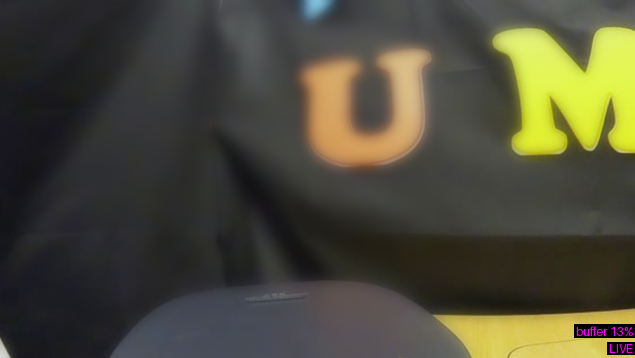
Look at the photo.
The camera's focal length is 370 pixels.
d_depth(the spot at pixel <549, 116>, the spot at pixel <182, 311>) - 31 cm.
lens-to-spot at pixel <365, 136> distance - 74 cm.
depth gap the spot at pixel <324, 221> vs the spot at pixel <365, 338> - 55 cm.
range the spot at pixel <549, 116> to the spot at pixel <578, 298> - 38 cm.
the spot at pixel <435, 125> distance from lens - 67 cm.
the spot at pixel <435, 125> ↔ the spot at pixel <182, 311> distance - 60 cm.
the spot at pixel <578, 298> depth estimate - 51 cm.
